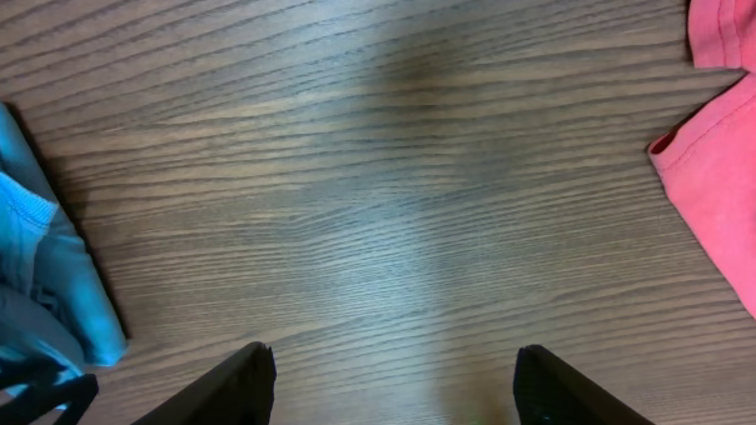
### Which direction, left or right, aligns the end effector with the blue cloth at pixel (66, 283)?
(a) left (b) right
a

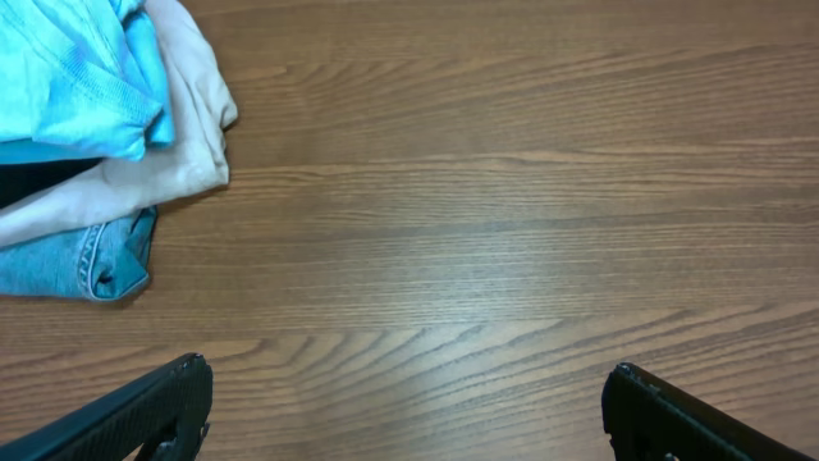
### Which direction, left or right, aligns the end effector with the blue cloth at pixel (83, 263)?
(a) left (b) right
a

